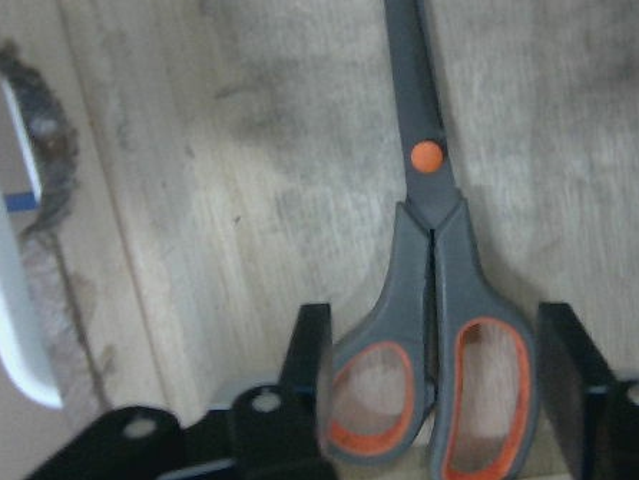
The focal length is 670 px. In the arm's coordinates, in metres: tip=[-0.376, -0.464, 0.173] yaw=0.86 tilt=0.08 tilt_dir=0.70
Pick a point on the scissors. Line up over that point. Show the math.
Scissors: at (437, 300)
Where the gripper would land: (415, 253)
Error right in the picture: about 0.007 m
Error up in the picture: about -0.015 m
Picture right, in the arm's axes = (cos(yaw), sin(yaw)) = (cos(0.86), sin(0.86)) = (0.652, 0.758)
Picture up, in the arm's axes = (-sin(yaw), cos(yaw)) = (-0.758, 0.652)
Move = error right * picture right + error up * picture up = 0.007 * (0.652, 0.758) + (-0.015) * (-0.758, 0.652) = (0.016, -0.004) m
New position = tip + move = (-0.376, -0.464) + (0.016, -0.004) = (-0.360, -0.468) m
Distance to move = sqrt(0.016^2 + (-0.004)^2) = 0.016 m
Lined up to begin with (within 0.02 m)? 0.016 < 0.02, so yes
